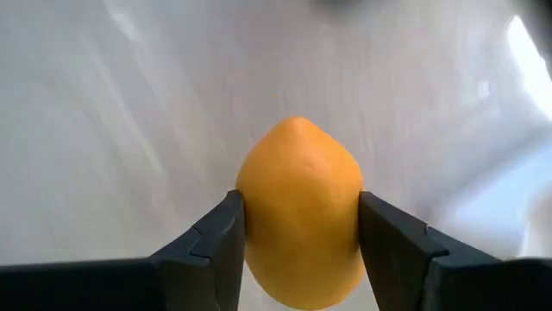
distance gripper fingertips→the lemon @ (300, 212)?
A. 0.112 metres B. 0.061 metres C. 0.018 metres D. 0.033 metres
C. 0.018 metres

